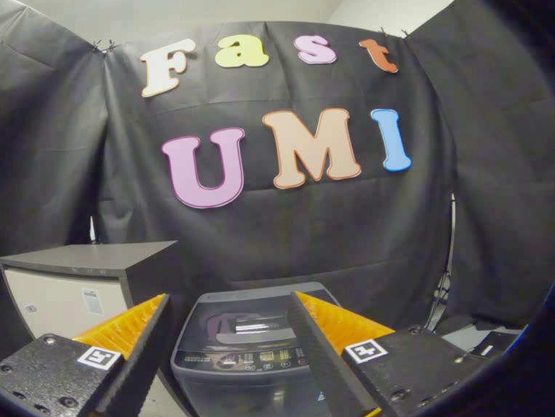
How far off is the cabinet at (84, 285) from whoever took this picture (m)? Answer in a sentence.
It's roughly 0.244 metres from the lens.

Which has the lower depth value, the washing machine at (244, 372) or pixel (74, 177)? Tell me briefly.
The washing machine at (244, 372).

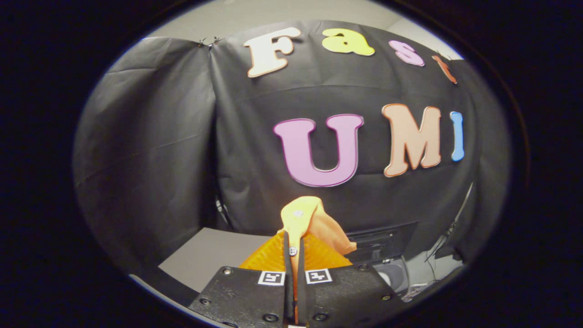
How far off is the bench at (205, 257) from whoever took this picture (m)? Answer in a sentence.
It's roughly 0.304 metres from the lens.

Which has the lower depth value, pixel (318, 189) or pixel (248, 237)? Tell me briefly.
Pixel (248, 237).

